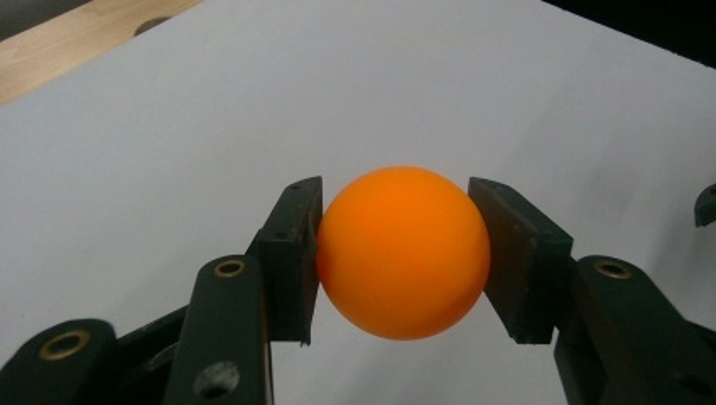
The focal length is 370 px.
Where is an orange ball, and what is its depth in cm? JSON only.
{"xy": [404, 257], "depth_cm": 8.0}
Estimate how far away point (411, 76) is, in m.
0.280
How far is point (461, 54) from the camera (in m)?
0.298
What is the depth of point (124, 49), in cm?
27.7
